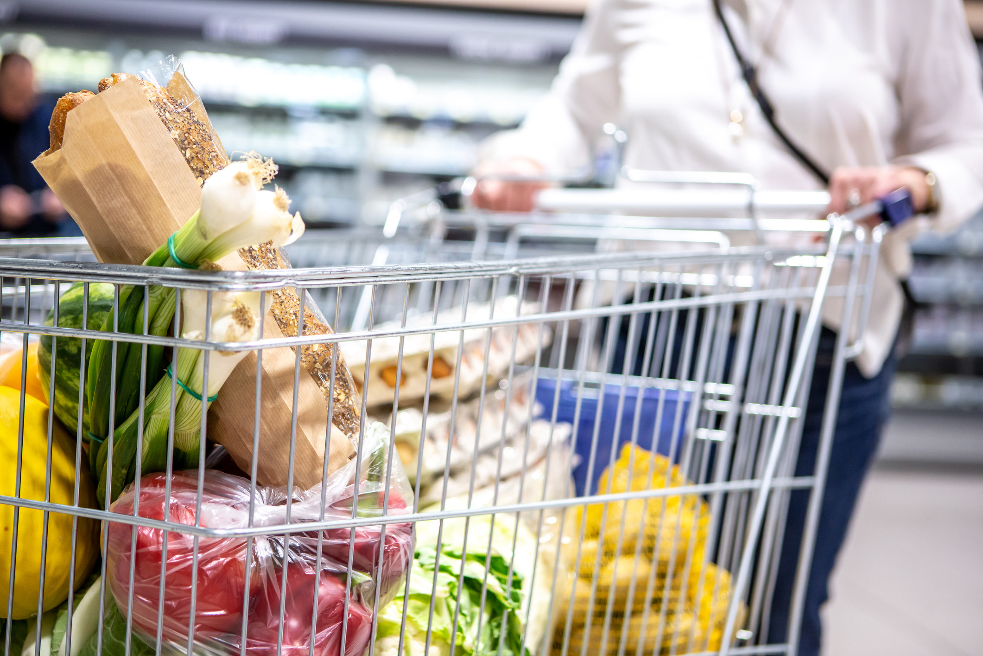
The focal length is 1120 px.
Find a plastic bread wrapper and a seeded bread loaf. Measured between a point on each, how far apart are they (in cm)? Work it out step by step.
Plastic bread wrapper: pixel (142, 217), depth ~ 92.1 cm
Seeded bread loaf: pixel (254, 259), depth ~ 95.8 cm
Gap across the image ~ 8.9 cm
Depth gap = 95.8 - 92.1 = 3.7 cm
Total distance = sqrt(gap across the image**2 + depth gap**2) = sqrt(8.9**2 + 3.7**2) = 9.6 cm
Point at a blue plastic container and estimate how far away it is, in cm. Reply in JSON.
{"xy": [611, 421], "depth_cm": 149.7}
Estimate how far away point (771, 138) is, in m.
1.57
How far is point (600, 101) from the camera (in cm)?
185.8
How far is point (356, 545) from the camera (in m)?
0.95
